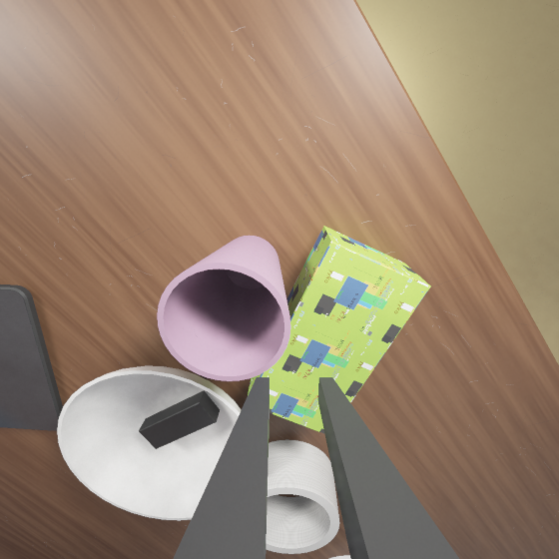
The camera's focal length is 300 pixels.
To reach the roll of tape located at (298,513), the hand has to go right.
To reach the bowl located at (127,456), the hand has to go left.
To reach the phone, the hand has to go left.
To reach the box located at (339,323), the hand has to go right.
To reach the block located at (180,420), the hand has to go left.
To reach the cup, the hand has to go left.
